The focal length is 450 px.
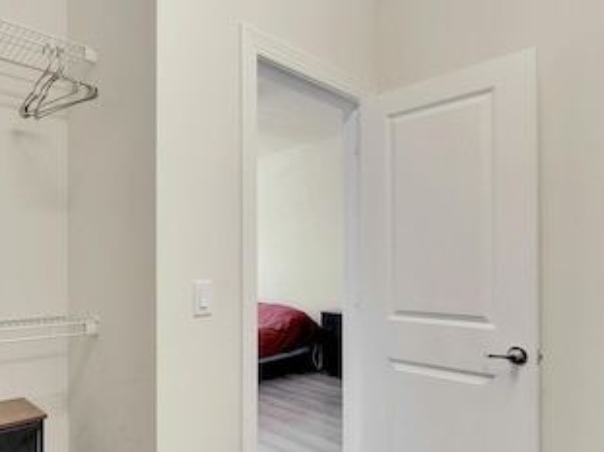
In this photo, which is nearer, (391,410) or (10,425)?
(10,425)

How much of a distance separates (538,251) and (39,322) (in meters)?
1.99

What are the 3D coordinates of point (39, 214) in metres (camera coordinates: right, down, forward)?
(-1.14, -0.04, 1.79)

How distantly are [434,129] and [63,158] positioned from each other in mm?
1617

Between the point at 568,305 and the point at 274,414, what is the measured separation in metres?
2.62

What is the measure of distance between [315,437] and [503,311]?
6.61 ft

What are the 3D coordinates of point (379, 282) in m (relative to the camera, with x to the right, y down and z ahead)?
(0.34, 0.29, 2.16)

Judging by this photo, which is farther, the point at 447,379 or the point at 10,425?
the point at 447,379

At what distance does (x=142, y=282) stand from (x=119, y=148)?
513 mm

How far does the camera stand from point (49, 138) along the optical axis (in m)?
1.84

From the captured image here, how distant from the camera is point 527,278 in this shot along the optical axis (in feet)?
5.89

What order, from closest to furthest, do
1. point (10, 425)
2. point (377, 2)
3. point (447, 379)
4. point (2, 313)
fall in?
1. point (10, 425)
2. point (2, 313)
3. point (447, 379)
4. point (377, 2)

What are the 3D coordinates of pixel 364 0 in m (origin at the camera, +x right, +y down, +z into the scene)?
(0.27, -1.08, 2.39)

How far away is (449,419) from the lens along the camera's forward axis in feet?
6.24

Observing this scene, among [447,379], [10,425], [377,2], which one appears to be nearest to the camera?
[10,425]

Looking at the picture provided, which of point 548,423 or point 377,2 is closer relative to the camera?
point 548,423

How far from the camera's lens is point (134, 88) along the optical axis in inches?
59.7

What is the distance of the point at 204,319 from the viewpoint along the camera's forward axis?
4.86 feet

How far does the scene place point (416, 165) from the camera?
6.91 ft

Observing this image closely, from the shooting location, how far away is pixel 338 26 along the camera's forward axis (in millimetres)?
2217

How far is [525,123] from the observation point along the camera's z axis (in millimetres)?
1868

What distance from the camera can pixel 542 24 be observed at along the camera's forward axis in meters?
1.97

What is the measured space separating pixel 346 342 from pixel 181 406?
1.11 m
